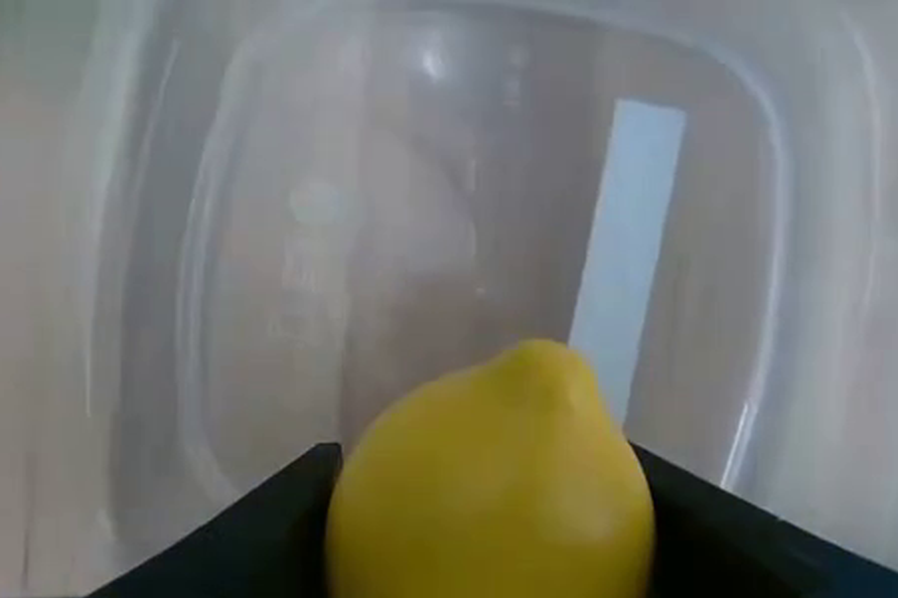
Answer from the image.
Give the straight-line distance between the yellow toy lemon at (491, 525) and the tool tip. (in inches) 1.3 inches
